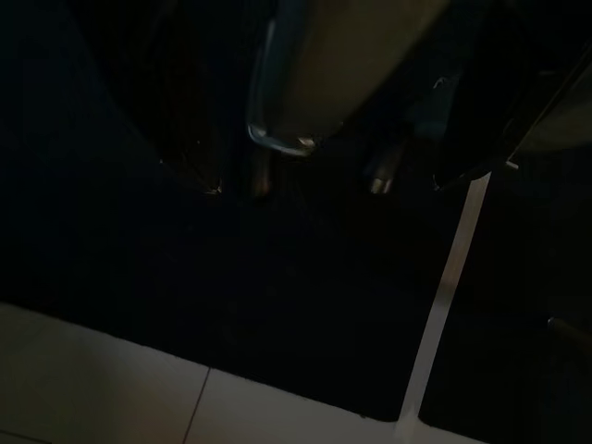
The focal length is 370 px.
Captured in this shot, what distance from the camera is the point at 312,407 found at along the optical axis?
61.0 centimetres

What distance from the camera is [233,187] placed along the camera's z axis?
0.61 metres

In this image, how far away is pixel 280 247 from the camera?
609 millimetres

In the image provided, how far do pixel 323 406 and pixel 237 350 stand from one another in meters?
0.17

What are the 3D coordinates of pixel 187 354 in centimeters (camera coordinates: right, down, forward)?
(-17.9, 20.4, 59.2)

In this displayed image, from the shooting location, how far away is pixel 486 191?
2.133 ft

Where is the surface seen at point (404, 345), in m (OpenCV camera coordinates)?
(0.184, 0.200, 0.629)

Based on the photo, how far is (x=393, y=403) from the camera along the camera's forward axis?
0.63 metres

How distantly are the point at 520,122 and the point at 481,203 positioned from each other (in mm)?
654

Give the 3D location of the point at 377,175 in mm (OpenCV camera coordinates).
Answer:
(138, -92, 631)

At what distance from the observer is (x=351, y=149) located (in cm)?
63.9

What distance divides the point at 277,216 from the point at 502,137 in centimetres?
53.4

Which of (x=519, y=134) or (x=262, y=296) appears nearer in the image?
(x=519, y=134)

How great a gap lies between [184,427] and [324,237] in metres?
0.38

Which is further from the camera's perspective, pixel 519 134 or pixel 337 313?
pixel 337 313

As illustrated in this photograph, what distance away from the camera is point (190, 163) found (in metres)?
0.09

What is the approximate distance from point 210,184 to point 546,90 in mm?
82

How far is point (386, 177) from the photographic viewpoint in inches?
24.82

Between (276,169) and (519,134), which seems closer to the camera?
(519,134)

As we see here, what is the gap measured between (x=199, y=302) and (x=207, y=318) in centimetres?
2.9

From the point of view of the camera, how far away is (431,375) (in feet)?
2.09
